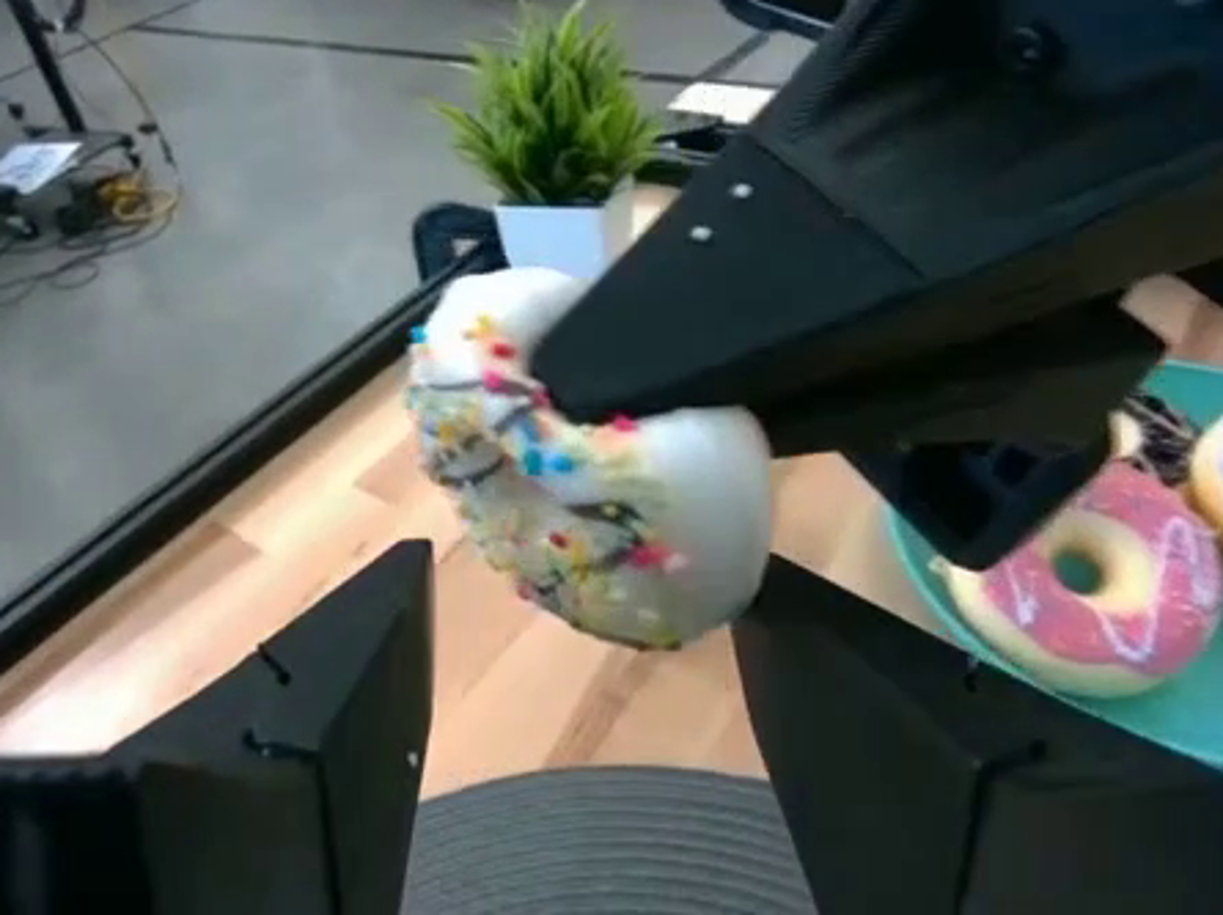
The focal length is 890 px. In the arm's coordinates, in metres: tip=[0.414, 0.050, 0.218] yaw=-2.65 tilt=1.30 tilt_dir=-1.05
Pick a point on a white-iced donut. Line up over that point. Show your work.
White-iced donut: pixel (586, 490)
Spot straight below the gripper: (596, 585)
Error right in the image: about -0.001 m
Error up in the image: about -0.004 m
Image right, in the arm's axes = (cos(yaw), sin(yaw)) = (cos(-2.65), sin(-2.65)) = (-0.882, -0.472)
Image up, in the arm's axes = (-sin(yaw), cos(yaw)) = (0.472, -0.882)
Move = error right * image right + error up * image up = -0.001 * (-0.882, -0.472) + (-0.004) * (0.472, -0.882) = (-0.001, 0.004) m
New position = tip + move = (0.414, 0.050) + (-0.001, 0.004) = (0.413, 0.054) m
Length of the move = sqrt((-0.001)^2 + 0.004^2) = 0.004 m
Lined up to begin with (within 0.02 m)? 0.004 < 0.02, so yes
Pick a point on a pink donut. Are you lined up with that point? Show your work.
Pink donut: pixel (1103, 572)
Spot straight below the gripper: (596, 585)
Error right in the image: about 0.178 m
Error up in the image: about 0.140 m
Image right, in the arm's axes = (cos(yaw), sin(yaw)) = (cos(-2.65), sin(-2.65)) = (-0.882, -0.472)
Image up, in the arm's axes = (-sin(yaw), cos(yaw)) = (0.472, -0.882)
Move = error right * image right + error up * image up = 0.178 * (-0.882, -0.472) + 0.140 * (0.472, -0.882) = (-0.091, -0.207) m
New position = tip + move = (0.414, 0.050) + (-0.091, -0.207) = (0.323, -0.157) m
Length of the move = sqrt((-0.091)^2 + (-0.207)^2) = 0.226 m
Lined up (within 0.02 m)? 0.226 >= 0.02, so no
